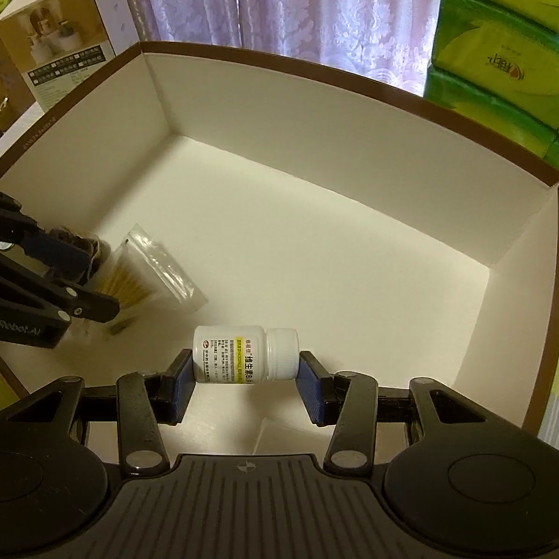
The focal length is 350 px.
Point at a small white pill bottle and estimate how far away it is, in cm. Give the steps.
Location: (227, 355)
Endpoints: (193, 354), (298, 354)
Size in the image = 298 - 193 = 105 px
True size: about 4.1 cm
Distance = focal length * true size / size in the image = 350 * 4.1 / 105 = 13.7 cm
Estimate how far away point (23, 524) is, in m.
0.035
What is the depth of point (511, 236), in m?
0.191
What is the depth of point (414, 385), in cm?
8.7
